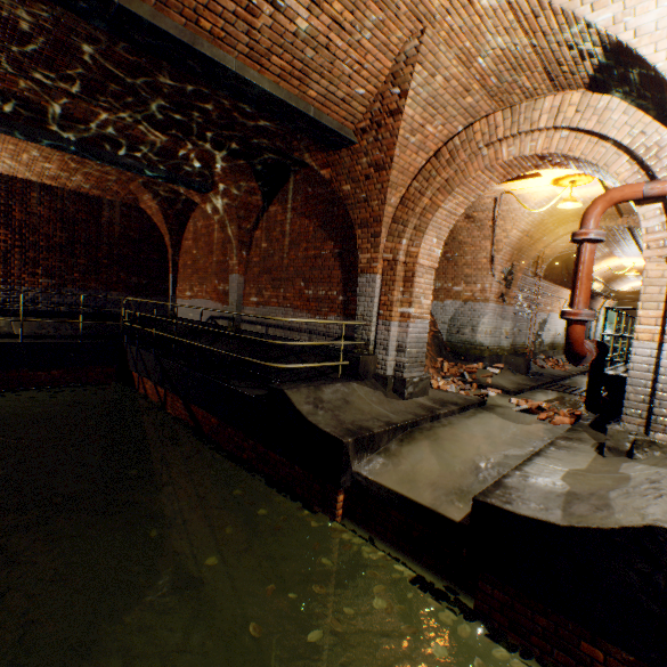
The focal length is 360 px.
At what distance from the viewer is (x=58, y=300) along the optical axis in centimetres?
1153

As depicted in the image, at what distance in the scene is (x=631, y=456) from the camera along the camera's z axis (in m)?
4.32

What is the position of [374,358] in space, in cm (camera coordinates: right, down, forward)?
(78, 48, 693)

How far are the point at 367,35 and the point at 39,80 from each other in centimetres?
538

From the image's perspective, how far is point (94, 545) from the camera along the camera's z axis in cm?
904

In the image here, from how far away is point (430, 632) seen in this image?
397 cm

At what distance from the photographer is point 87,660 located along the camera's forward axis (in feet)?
21.2

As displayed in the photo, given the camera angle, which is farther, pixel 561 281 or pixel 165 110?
pixel 561 281

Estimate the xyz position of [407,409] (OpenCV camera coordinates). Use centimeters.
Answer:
(126, 130, 616)

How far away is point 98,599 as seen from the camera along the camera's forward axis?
767cm

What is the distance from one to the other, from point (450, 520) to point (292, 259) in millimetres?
6838

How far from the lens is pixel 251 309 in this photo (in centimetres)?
1027

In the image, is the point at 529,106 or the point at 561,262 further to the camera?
the point at 561,262

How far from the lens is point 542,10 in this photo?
144 inches

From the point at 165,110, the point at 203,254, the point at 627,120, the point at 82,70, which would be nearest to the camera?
the point at 627,120

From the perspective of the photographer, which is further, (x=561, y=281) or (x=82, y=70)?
(x=561, y=281)

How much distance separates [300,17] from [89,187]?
1036 cm

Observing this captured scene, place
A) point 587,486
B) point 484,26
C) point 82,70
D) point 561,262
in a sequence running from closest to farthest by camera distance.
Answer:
point 587,486, point 484,26, point 82,70, point 561,262

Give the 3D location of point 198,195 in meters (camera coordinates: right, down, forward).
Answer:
(-3.73, -3.82, 10.21)

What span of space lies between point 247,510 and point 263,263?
6111 millimetres

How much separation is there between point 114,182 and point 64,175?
4.03ft

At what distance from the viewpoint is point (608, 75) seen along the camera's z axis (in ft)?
13.9

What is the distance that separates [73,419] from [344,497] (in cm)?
915
